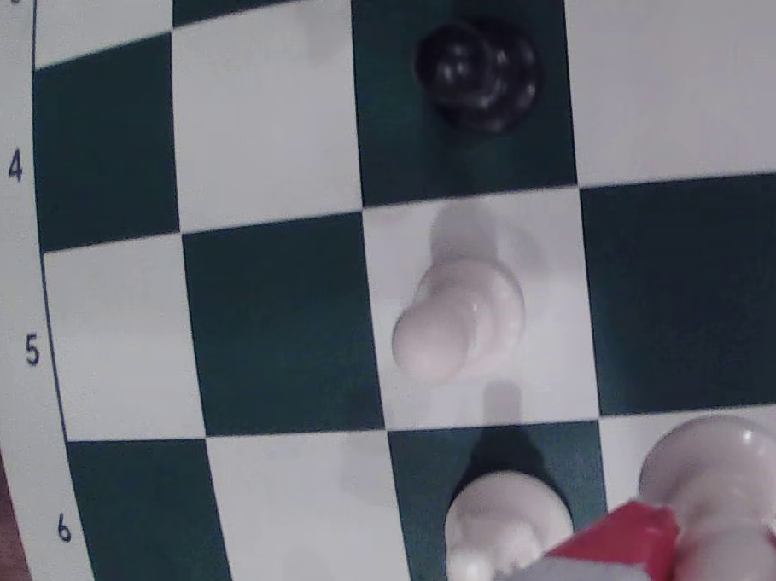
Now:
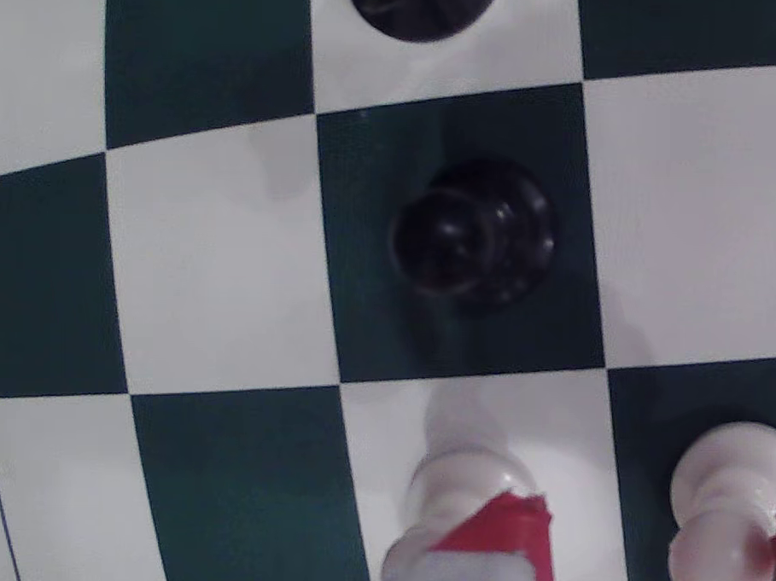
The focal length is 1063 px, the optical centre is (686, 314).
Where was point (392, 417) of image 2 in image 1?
[403, 235]
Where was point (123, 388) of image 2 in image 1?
[176, 229]
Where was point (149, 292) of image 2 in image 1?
[203, 144]
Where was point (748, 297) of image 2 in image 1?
[692, 128]
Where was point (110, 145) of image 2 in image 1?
[176, 24]
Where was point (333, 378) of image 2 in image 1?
[356, 205]
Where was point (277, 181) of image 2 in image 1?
[316, 48]
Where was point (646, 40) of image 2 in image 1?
out of view
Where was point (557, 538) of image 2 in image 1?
[537, 333]
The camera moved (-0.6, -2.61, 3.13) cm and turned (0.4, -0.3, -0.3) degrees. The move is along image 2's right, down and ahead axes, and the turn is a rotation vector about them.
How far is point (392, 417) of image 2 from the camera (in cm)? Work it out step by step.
In image 1: (403, 235)
Lens distortion: too large to triangulate
Estimated depth ≈ 13.7 cm
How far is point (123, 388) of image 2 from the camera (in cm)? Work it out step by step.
In image 1: (176, 229)
Lens distortion: too large to triangulate
Estimated depth ≈ 13.8 cm
